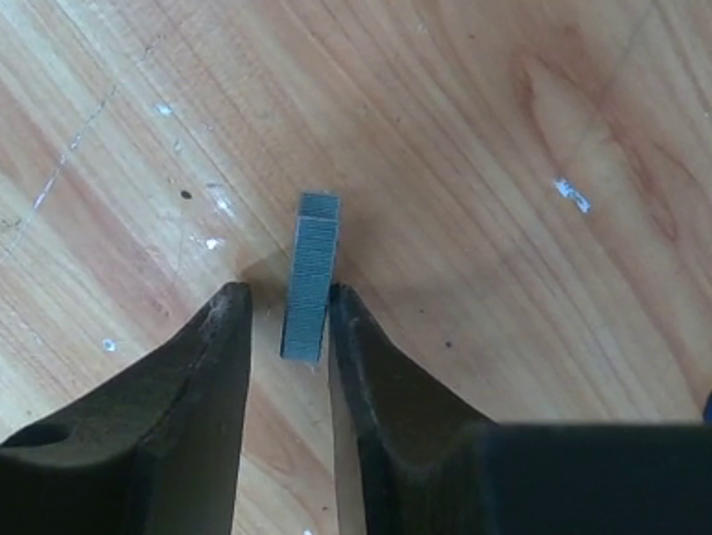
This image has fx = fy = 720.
> closer one? the point at (76, 321) / the point at (449, 54)
Answer in a sentence.
The point at (449, 54) is the nearer one.
> closer one? the point at (408, 0) / the point at (478, 227)
Answer in a sentence.
The point at (408, 0) is the nearer one.
> closer one? the point at (465, 34) / the point at (266, 272)
Answer in a sentence.
The point at (465, 34) is the nearer one.
> I'm wondering how far the point at (408, 0) is from the point at (266, 272). Tell me briefly.
About 2.4 inches.
